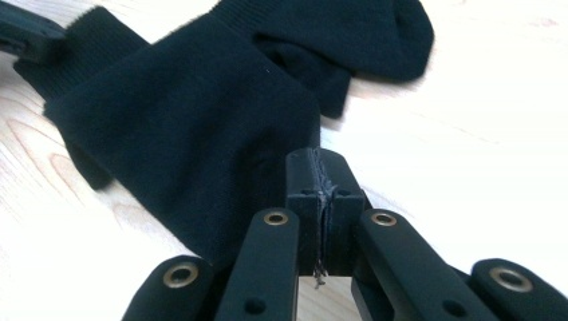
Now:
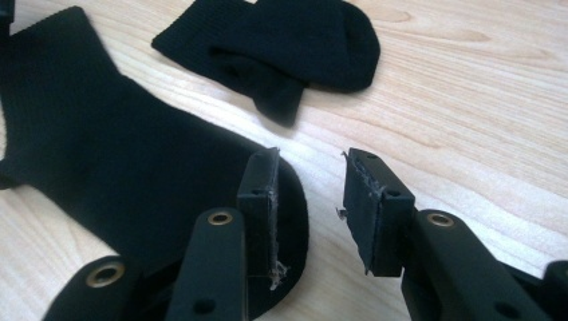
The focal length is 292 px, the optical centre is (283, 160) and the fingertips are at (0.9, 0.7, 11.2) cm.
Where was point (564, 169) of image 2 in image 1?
out of view
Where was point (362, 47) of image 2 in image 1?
[414, 34]
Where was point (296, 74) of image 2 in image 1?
[345, 63]
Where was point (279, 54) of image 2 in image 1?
[327, 41]
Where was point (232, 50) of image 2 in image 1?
[277, 36]
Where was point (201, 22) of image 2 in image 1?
[241, 7]
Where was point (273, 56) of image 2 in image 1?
[321, 44]
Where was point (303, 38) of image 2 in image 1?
[350, 24]
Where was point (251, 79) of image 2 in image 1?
[297, 67]
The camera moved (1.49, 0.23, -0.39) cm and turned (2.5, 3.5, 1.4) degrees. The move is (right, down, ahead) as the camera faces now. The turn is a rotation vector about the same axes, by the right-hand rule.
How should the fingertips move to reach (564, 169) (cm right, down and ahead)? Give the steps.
In image 1: out of view, so can't triangulate
Depth ≈ 14.3 cm
Right of the camera = (x − centre x) × depth ÷ focal length = (564 − 283) × 14.3 ÷ 292 = 13.8 cm
Down from the camera = (y − centre y) × depth ÷ focal length = (169 − 160) × 14.3 ÷ 292 = 0.4 cm
From the fingertips = (right, down, depth) − fingertips = (13.8, 0.4, 14.3) − (0.9, 0.7, 11.2) = (12.9, -0.3, 3.1) cm
Would closing now pinch that exact spot? no
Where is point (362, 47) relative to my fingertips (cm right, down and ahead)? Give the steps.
In image 1: (414, 34)
Lens distortion: small
With the camera's turn undone = (414, 34) rotated by (-2.5, -3.5, -1.4) degrees = (388, 49)
Disparity in x = 388 − 362 = 26 px
Pixels from centre = 388 − 283 = 105 px
Depth = (focal length × move right − pixels from centre × move ahead) ÷ disparity = (292 × 1.49 − 105 × (-0.39)) ÷ 26 = (435.08 − (-40.95)) ÷ 26 = 476.03 ÷ 26 = 18.3 cm
Right of the camera = (x − centre x) × depth ÷ focal length = (362 − 283) × 18.3 ÷ 292 = 5.0 cm
Down from the camera = (y − centre y) × depth ÷ focal length = (47 − 160) × 18.3 ÷ 292 = -7.1 cm
From the fingertips = (right, down, depth) − fingertips = (5.0, -7.1, 18.3) − (0.9, 0.7, 11.2) = (4.1, -7.8, 7.1) cm
Would closing now pinch that exact spot? no
